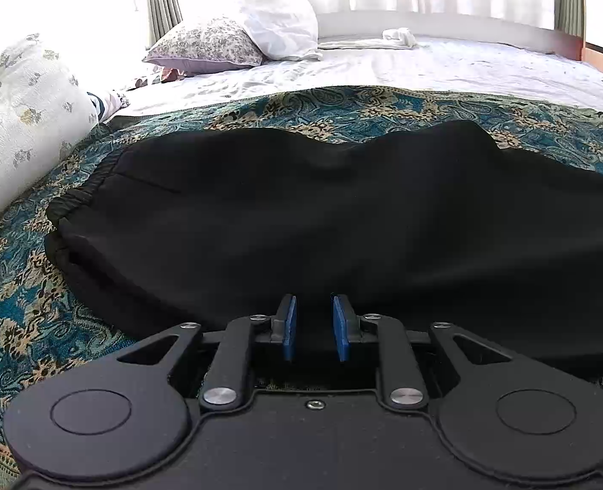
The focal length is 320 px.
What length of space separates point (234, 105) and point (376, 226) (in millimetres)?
415

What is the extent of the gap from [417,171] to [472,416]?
0.657 feet

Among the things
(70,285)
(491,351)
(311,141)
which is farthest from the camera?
(311,141)

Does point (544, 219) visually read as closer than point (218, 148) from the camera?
Yes

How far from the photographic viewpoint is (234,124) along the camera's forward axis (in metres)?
0.438

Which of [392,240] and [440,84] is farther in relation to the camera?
[440,84]

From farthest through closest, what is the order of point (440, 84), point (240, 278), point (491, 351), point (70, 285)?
1. point (440, 84)
2. point (70, 285)
3. point (240, 278)
4. point (491, 351)

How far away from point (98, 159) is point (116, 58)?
1.259 m

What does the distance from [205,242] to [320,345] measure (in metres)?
0.106

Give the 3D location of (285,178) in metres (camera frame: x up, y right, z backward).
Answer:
(0.051, -0.012, -0.240)

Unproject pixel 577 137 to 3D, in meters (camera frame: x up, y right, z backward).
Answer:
(0.150, 0.401, -0.312)

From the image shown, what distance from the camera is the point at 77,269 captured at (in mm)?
206

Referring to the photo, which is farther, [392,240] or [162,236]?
[162,236]

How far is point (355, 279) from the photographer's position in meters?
0.165

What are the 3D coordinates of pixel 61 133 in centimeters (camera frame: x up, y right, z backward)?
(20.3, -46.5, -45.3)

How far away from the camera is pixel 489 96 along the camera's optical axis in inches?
17.40

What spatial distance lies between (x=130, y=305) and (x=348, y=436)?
170 millimetres

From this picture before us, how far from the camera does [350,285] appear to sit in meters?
0.163

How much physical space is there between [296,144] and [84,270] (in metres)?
0.203

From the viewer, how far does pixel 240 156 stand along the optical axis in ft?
0.816

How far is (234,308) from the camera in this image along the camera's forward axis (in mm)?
157

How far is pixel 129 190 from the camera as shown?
249 millimetres

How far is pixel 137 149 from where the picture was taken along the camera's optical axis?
27.2 cm
